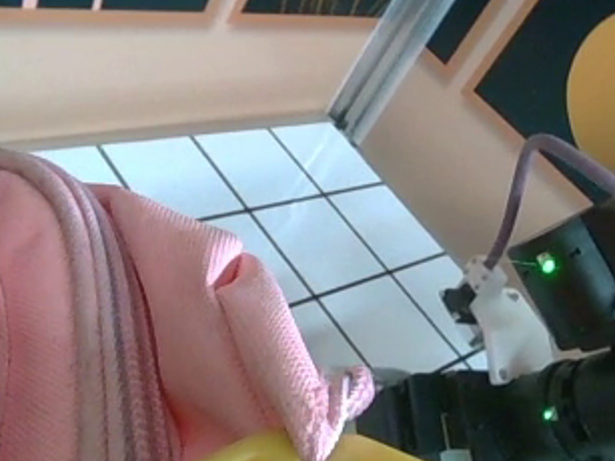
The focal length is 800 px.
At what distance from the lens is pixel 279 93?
2.738ft

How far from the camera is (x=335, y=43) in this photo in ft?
2.73

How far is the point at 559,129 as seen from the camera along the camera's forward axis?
781mm

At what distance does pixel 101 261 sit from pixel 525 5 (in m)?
0.73

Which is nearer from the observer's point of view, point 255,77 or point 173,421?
point 173,421

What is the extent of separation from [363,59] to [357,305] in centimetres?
33.2

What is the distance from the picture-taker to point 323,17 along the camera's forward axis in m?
0.78

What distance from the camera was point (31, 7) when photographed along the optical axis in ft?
1.81

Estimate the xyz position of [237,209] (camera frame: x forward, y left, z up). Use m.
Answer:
(0.689, 0.061, 0.019)

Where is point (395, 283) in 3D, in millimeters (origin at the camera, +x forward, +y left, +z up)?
(720, -79, -47)

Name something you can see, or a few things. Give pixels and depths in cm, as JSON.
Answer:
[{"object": "pink fabric", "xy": [329, 393], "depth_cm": 9.0}]

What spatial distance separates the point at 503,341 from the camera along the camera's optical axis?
0.47 metres

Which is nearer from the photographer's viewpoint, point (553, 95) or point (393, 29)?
point (553, 95)

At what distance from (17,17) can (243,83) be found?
27.0 cm

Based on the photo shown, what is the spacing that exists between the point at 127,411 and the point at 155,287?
0.065 ft

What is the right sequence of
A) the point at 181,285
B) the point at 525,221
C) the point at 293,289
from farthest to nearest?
1. the point at 525,221
2. the point at 293,289
3. the point at 181,285

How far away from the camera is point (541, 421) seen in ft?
1.38

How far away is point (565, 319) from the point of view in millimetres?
395
